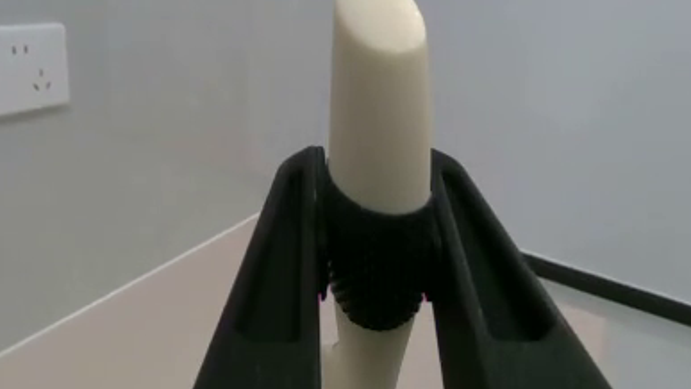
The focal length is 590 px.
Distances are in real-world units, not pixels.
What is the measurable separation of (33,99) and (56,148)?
0.214 feet

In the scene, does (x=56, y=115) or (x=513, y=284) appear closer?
(x=513, y=284)

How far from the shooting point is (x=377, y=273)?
0.301 feet

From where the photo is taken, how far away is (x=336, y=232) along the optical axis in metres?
0.092

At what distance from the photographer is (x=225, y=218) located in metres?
1.025

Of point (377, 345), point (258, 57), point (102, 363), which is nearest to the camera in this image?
point (377, 345)

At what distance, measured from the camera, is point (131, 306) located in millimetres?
775

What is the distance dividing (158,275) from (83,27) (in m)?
0.374

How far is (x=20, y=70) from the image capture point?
0.607 metres

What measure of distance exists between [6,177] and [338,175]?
63.8 centimetres

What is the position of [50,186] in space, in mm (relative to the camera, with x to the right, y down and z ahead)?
(-343, -9, 671)

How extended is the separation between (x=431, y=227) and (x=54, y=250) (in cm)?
70.4

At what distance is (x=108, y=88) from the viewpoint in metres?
0.722

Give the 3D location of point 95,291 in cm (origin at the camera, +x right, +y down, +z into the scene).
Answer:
(-33.5, 13.1, 77.2)

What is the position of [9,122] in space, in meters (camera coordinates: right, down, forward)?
(-0.354, -0.076, 0.607)

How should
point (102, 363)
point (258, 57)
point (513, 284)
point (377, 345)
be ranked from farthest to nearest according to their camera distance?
point (258, 57)
point (102, 363)
point (377, 345)
point (513, 284)

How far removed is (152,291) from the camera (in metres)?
0.819

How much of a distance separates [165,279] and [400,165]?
2.727ft

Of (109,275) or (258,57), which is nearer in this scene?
(109,275)

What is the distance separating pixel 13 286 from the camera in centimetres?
64.9

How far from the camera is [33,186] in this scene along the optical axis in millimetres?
648

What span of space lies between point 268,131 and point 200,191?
0.698ft
